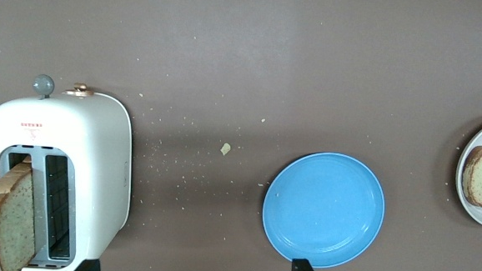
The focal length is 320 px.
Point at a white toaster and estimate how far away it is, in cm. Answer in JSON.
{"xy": [73, 132], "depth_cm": 35.4}
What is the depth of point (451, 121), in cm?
51.5
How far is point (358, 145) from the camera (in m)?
0.522
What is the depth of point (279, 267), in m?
0.561
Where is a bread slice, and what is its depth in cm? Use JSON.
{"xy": [2, 223], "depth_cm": 31.4}
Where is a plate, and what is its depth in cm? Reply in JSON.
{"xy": [323, 204], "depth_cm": 53.4}
